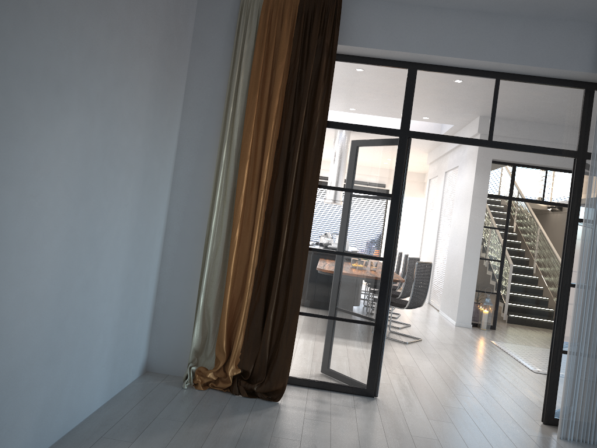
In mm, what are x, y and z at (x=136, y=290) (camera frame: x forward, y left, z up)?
(3576, 1124, -552)

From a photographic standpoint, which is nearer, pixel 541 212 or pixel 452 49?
pixel 452 49

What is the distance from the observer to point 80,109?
8.23 feet

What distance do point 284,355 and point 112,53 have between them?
2293 millimetres

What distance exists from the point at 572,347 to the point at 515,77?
2.10m

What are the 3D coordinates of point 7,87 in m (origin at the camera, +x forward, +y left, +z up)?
(1.95, 1.10, 0.46)

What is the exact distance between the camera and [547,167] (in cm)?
833

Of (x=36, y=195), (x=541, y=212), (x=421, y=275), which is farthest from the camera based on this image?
(x=541, y=212)

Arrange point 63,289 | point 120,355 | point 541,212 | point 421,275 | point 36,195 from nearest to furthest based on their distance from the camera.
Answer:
1. point 36,195
2. point 63,289
3. point 120,355
4. point 421,275
5. point 541,212

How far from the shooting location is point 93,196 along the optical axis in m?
2.76

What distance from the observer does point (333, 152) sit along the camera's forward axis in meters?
4.19

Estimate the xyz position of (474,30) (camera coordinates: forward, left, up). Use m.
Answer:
(3.93, -1.34, 1.37)

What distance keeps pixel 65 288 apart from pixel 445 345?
5.18 m

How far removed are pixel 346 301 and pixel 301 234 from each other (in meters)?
0.75

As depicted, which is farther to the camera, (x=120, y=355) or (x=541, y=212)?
(x=541, y=212)

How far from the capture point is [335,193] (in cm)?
418

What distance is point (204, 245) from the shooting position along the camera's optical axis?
13.0 ft

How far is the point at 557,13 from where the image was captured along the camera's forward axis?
3789 mm

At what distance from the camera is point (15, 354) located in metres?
2.23

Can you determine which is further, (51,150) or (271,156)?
(271,156)

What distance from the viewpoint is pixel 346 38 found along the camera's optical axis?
3.99 m

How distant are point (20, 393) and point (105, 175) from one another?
1.17m

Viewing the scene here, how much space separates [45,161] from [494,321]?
301 inches
